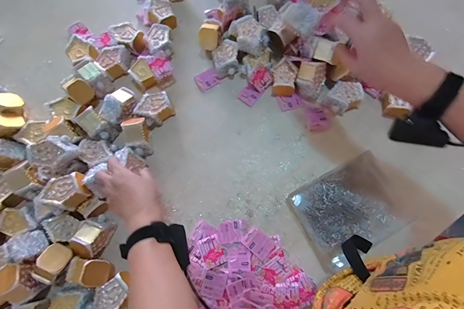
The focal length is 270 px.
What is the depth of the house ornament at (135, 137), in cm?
60.4
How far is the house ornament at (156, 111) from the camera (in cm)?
63.7
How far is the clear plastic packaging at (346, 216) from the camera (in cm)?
58.1
